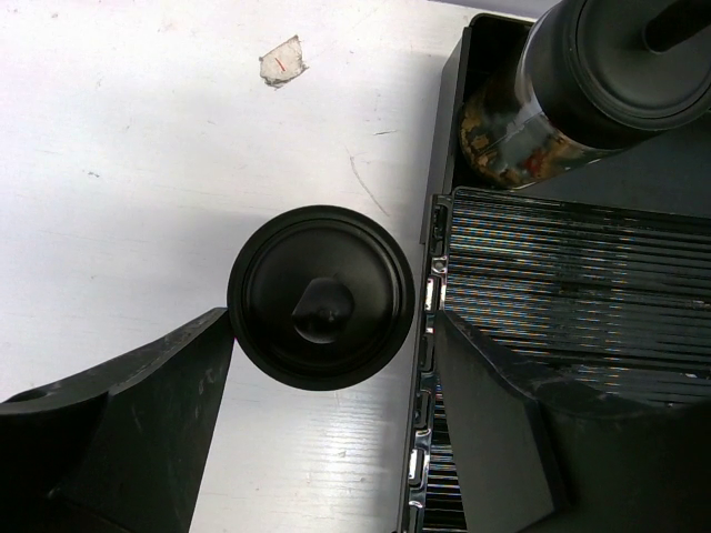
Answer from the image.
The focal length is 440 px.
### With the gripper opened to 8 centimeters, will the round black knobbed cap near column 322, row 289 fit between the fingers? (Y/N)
Y

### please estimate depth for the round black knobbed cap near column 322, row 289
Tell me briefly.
The round black knobbed cap near column 322, row 289 sits about 13.4 centimeters away.

